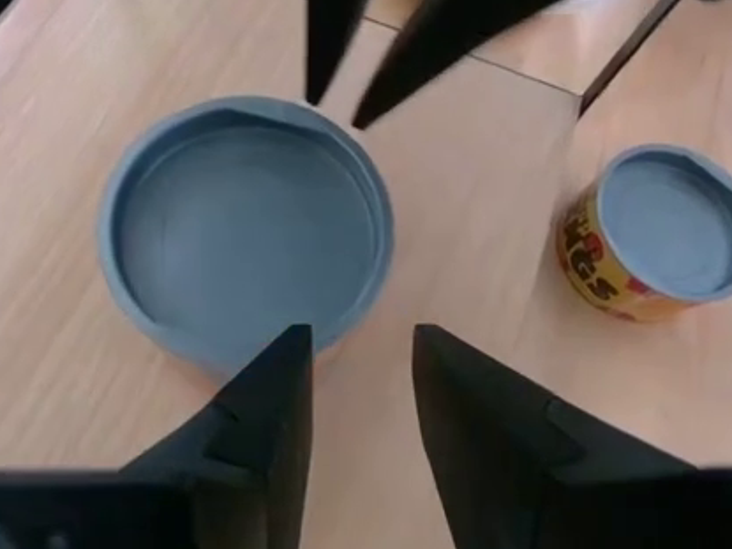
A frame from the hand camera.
Estimate the camera's range to the point at (179,184).
Options: 6.3 cm | 13.0 cm
13.0 cm
How far from the camera would you say the point at (604,495) is?
Options: 12.4 cm | 8.0 cm | 5.2 cm | 3.4 cm
5.2 cm
Which one's nearer, the point at (717,318) or the point at (695,62)?
Options: the point at (717,318) | the point at (695,62)
the point at (717,318)
Estimate depth: the point at (168,165).
Options: 13.0 cm | 2.9 cm | 7.9 cm | 4.8 cm
13.0 cm
what depth is the point at (433,270) at
Options: 18.7 cm | 9.1 cm
18.7 cm
